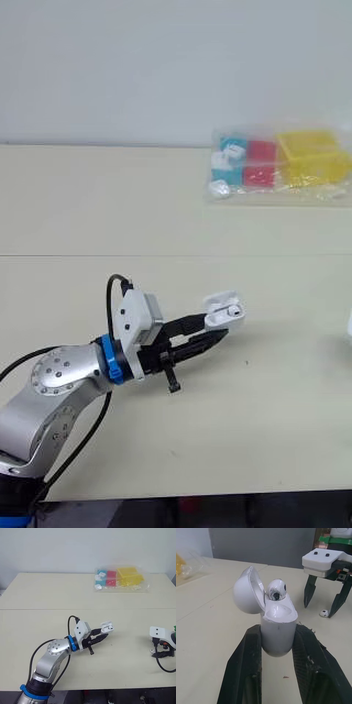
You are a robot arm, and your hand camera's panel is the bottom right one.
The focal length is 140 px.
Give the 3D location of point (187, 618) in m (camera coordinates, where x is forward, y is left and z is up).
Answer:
(0.283, 0.150, -0.005)

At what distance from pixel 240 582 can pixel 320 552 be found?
0.178 meters

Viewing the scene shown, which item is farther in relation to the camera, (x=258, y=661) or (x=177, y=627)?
(x=177, y=627)

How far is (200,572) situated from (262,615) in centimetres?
49.5

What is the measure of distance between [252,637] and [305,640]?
0.087 feet

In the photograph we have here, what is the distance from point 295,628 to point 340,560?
0.575 feet

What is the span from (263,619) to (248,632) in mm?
11

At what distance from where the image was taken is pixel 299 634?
77 millimetres

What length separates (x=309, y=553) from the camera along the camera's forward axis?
8.16 inches

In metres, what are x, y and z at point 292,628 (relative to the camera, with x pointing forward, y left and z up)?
(0.076, -0.015, -0.007)

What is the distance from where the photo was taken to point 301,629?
0.081 meters

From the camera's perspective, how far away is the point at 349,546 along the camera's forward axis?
218 mm

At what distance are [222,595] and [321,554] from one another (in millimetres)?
255

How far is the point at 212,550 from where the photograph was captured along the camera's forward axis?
78.5 cm

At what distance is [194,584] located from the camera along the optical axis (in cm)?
41.8

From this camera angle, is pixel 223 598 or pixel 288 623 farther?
pixel 223 598

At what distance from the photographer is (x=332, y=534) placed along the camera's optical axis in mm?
226

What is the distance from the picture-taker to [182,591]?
0.386 meters

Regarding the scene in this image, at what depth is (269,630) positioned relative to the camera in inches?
2.99

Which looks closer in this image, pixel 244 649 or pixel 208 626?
pixel 244 649

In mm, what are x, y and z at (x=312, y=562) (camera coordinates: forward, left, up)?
(192, -65, 72)

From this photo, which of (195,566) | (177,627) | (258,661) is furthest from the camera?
(195,566)

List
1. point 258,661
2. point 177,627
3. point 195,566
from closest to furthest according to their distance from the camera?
point 258,661, point 177,627, point 195,566
